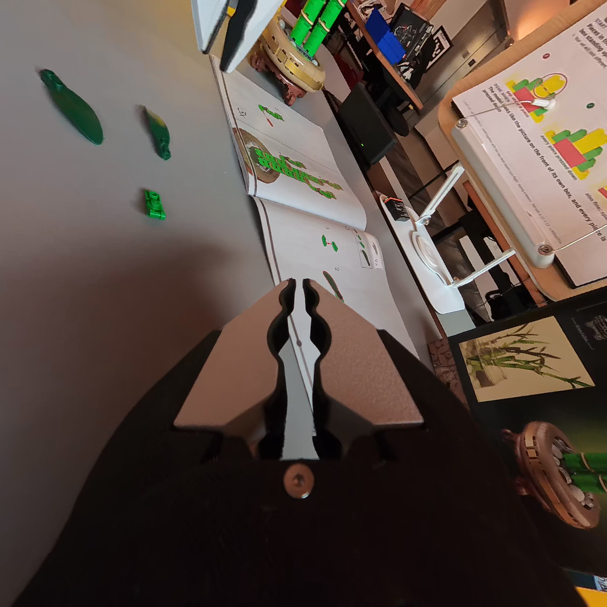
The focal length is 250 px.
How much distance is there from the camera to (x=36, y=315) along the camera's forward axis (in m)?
0.103

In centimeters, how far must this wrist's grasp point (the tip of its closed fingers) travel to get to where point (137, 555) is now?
12.7

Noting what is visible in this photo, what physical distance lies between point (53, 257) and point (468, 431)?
0.170 meters

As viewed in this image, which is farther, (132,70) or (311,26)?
(311,26)

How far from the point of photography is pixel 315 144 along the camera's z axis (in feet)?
1.166

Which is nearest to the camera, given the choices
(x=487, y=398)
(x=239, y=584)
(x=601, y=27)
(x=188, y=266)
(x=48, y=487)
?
(x=239, y=584)

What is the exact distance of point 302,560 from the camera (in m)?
0.041

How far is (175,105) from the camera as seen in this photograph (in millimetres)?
210

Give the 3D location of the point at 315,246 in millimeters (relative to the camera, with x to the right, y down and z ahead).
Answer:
(12, -55, 245)

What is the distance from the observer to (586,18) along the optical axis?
294 millimetres

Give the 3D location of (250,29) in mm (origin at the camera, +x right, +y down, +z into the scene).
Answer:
(-33, -171, 159)

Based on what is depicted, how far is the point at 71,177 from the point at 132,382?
113 mm

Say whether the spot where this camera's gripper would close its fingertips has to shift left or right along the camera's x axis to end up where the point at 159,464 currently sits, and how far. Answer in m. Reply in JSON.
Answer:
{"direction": "left", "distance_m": 0.030}

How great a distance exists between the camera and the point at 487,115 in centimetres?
32.4

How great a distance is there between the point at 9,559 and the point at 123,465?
0.067 meters

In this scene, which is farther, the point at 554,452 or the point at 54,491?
the point at 554,452

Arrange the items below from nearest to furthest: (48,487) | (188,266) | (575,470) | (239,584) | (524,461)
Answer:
(239,584) < (48,487) < (188,266) < (575,470) < (524,461)

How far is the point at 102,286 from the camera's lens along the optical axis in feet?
0.402

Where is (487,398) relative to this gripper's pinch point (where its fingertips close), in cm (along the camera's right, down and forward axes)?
(18.2, 10.6, 9.5)

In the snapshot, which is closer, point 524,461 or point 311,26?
point 524,461

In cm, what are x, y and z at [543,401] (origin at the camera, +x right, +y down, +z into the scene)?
(20.6, 8.4, 21.8)

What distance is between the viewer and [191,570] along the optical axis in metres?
0.040

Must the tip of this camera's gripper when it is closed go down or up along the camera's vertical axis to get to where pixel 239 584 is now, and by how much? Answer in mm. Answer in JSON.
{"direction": "down", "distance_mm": 56}

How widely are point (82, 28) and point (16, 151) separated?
13.5cm

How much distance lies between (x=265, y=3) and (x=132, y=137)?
117 millimetres

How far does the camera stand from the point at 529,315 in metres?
0.248

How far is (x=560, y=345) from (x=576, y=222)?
0.495 feet
